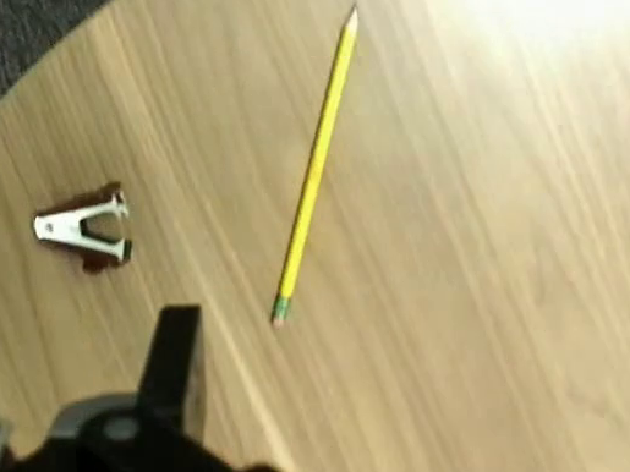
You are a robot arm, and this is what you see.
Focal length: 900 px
the surface at (54, 214) depth (inches) ... 20.1
range to the surface at (511, 354) (inches) ... 20.9
the surface at (379, 325) camera range (inches) ... 20.8
camera range to the surface at (360, 226) (inches) ... 20.3
